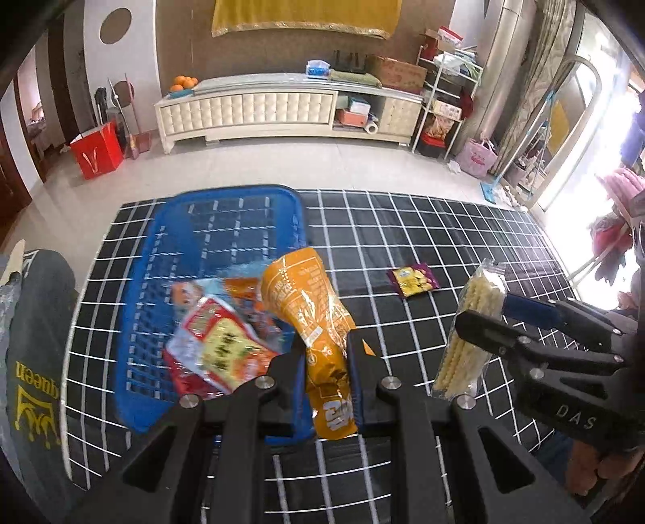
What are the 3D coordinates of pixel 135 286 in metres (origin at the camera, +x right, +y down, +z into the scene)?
(-0.176, 0.015, 0.178)

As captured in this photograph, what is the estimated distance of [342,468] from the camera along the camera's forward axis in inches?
8.33

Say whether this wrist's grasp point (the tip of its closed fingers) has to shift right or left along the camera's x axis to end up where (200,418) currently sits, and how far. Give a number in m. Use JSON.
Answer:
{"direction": "left", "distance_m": 0.037}

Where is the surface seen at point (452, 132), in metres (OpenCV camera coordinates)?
(0.896, -0.977, 1.382)

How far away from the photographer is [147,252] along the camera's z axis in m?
0.201

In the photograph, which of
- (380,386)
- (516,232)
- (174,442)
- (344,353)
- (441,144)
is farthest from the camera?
(441,144)

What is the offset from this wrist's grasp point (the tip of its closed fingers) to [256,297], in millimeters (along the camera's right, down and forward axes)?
(-69, -8, 108)

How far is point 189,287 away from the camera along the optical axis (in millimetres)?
242

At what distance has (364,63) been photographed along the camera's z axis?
121.7 centimetres

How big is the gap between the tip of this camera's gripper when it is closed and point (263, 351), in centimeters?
11.4

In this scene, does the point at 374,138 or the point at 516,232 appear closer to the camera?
the point at 516,232

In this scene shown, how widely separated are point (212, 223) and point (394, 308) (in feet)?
0.897

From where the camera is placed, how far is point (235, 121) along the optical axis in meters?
1.216

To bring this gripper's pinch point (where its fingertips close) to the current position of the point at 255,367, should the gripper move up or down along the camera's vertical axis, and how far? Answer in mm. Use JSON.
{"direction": "down", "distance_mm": 54}

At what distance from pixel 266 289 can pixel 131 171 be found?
173.0 centimetres

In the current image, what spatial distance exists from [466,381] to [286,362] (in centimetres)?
11.3

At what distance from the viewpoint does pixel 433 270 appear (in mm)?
392

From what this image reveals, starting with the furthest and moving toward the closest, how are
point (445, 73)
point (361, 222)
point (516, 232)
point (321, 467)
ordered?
point (445, 73) → point (516, 232) → point (361, 222) → point (321, 467)

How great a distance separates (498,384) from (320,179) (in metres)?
1.156

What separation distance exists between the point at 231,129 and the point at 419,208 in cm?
130.8

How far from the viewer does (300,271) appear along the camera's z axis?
0.370 ft

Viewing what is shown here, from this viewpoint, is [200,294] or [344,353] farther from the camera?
[200,294]

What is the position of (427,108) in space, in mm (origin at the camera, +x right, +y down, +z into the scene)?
(656, -1042, 1248)

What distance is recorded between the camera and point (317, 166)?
1.266 m

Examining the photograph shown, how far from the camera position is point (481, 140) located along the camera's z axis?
135.1 cm

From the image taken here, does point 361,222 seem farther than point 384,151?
No

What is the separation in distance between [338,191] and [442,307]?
0.294 m
